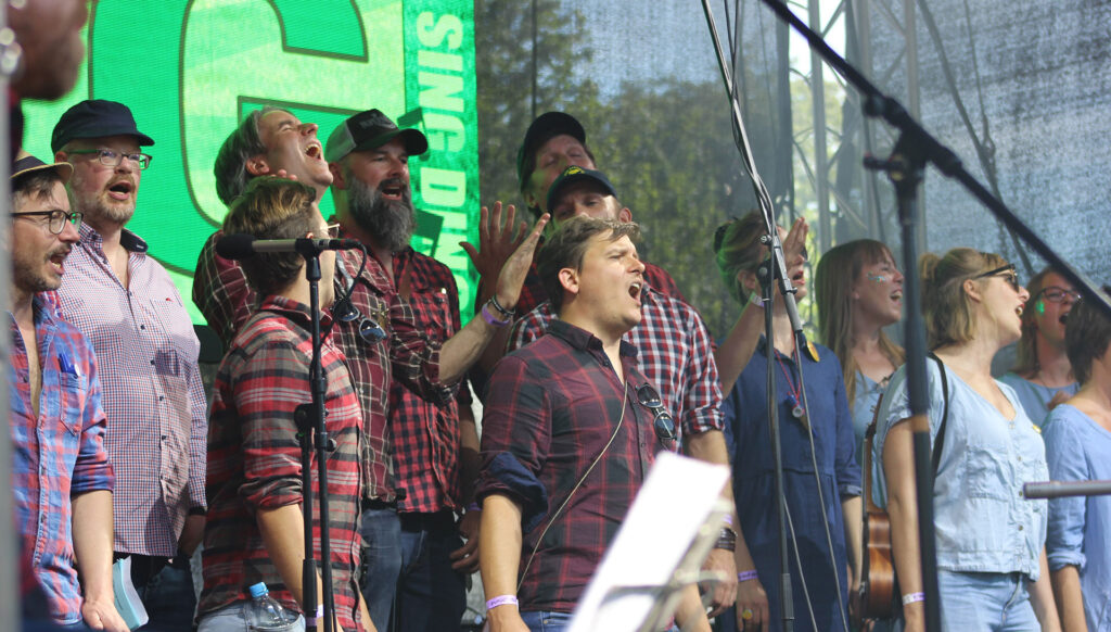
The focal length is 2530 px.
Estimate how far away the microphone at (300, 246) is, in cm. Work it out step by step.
Edges: (215, 247), (363, 247)
Physical size parallel to the image plane: about 35.4 cm
Size in the image = 363 - 215 = 148 px
Depth = focal length * physical size / size in the image = 2530 * 35.4 / 148 = 605.1 cm
